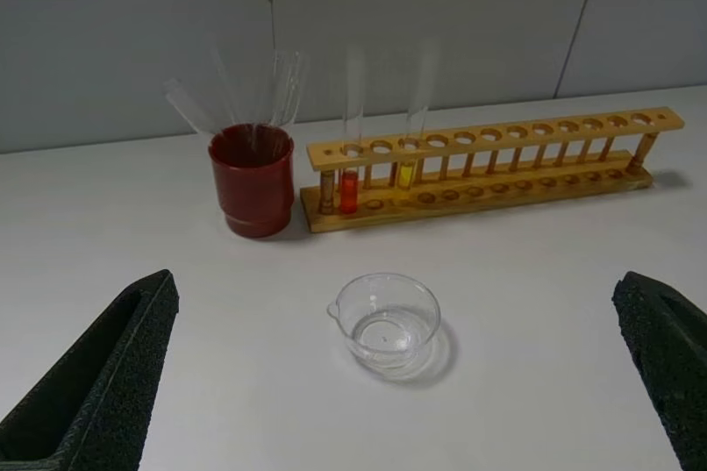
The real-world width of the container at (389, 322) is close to 10.7 centimetres.
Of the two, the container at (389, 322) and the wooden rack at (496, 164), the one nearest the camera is the container.
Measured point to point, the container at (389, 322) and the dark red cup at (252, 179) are 18.2 centimetres apart.
